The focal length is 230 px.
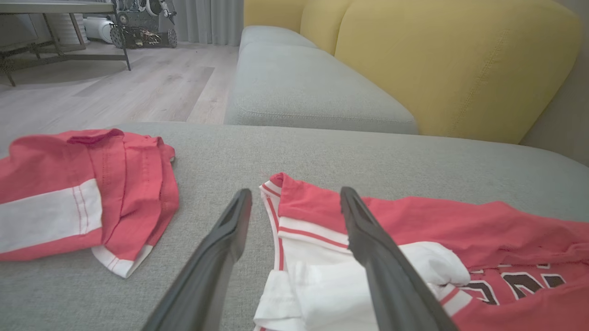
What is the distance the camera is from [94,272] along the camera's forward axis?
0.17 meters

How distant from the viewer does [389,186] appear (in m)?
0.28

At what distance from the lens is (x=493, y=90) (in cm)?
54.9

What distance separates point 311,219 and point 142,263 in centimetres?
14.2

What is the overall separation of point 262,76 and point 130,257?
26.84 inches

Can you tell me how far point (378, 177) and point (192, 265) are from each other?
0.28 m

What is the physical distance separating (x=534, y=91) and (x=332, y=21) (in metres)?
1.28

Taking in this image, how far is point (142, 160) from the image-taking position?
0.22m

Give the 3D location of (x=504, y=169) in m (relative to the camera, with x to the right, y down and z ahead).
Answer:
(0.349, -0.009, 0.362)

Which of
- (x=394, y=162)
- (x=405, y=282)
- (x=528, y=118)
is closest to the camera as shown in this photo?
(x=405, y=282)

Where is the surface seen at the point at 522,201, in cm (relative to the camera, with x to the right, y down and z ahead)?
(30.9, 3.5, 29.2)

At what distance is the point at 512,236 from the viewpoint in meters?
0.20

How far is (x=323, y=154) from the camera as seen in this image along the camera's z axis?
338mm

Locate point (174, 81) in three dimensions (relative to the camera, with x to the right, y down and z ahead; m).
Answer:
(-0.912, -0.720, 1.686)

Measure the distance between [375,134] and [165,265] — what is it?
394 millimetres

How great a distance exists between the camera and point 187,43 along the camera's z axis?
3.04 m

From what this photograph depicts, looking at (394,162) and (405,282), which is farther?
(394,162)

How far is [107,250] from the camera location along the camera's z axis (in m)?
0.17

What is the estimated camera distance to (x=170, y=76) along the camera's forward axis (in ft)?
5.79

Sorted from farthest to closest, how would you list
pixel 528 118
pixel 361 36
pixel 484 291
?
pixel 361 36
pixel 528 118
pixel 484 291

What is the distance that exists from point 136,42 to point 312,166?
3.17m

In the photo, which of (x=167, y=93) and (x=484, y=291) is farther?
(x=167, y=93)
